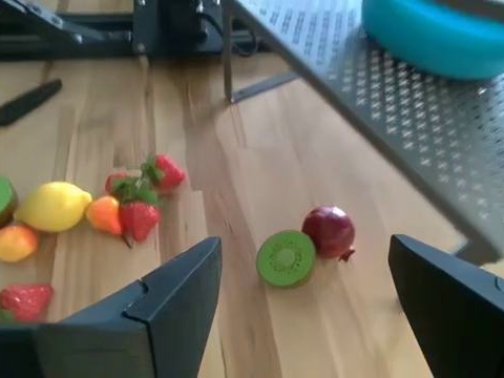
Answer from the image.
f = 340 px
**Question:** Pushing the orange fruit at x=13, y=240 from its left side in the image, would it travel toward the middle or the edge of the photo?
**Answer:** the middle

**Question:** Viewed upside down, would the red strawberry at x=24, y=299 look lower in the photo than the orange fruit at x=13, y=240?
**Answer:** no

